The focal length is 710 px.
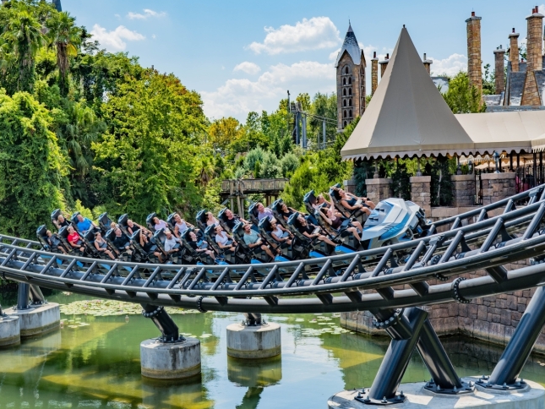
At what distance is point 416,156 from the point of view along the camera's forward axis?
63.8 ft

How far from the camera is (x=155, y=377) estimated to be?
16049 mm

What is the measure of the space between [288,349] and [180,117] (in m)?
21.0

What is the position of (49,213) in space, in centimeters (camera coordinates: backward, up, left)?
(-3014, -37, 930)

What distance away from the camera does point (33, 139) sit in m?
29.4

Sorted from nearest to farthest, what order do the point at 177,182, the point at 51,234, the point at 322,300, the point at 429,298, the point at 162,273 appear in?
the point at 429,298
the point at 322,300
the point at 162,273
the point at 51,234
the point at 177,182

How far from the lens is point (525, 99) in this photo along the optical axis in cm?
3991

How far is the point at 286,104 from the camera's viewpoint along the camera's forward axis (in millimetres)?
79061

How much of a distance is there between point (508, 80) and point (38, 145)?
30063mm

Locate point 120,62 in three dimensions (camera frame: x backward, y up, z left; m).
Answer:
(-41.47, 8.19, 8.79)

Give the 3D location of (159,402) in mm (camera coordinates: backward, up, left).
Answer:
(-14587, -4005, 2284)

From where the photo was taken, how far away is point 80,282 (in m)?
15.8

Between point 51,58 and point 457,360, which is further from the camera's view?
point 51,58

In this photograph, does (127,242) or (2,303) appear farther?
(2,303)

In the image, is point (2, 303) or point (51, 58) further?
point (51, 58)

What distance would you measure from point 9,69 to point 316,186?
1540cm

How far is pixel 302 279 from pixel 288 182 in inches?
1089

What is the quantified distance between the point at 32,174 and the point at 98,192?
7033 millimetres

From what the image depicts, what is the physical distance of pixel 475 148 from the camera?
20042 millimetres

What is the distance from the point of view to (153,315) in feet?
52.1

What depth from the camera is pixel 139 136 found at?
116 ft

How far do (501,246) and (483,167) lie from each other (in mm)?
20840

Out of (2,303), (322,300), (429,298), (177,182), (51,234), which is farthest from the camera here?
(177,182)
